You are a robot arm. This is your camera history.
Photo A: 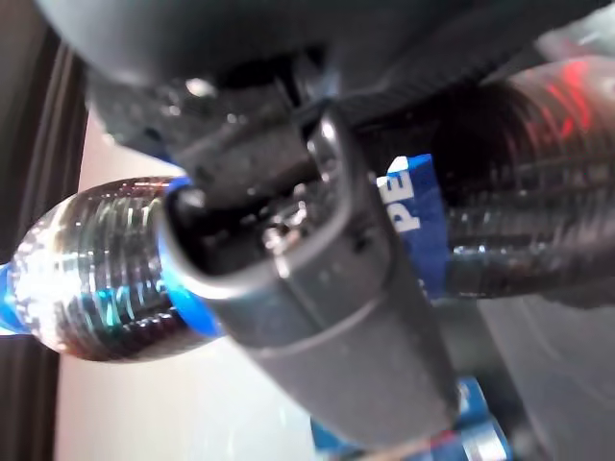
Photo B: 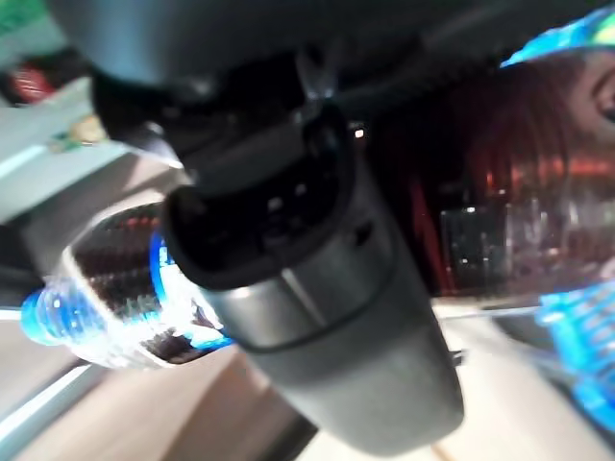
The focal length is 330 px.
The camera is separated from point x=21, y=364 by 22.2 in.
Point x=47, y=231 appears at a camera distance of 28.0 in.
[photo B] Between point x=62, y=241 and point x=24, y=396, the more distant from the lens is point x=62, y=241.
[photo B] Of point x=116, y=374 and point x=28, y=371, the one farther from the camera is point x=116, y=374.
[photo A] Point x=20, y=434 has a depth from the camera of 20.3 in.
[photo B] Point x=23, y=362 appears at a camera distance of 22.3 in.
